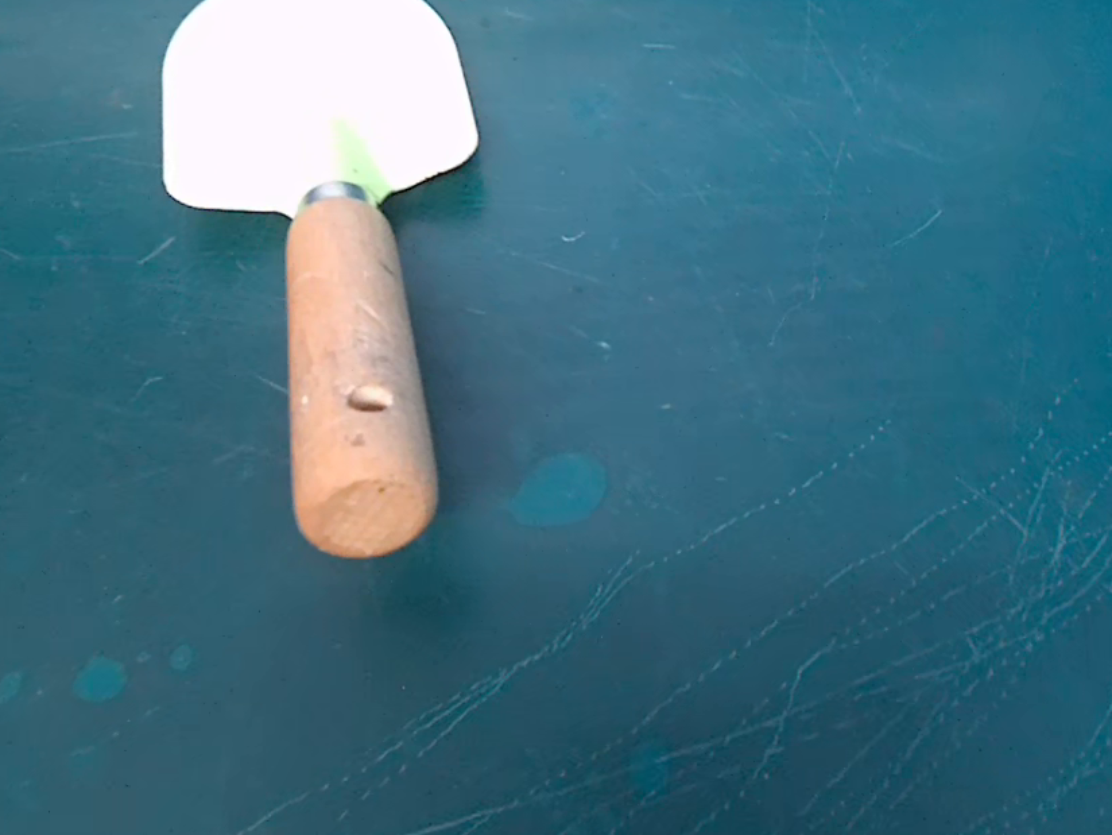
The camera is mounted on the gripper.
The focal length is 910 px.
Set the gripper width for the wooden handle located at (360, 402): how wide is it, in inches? 1.0
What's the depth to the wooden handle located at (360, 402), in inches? 6.8
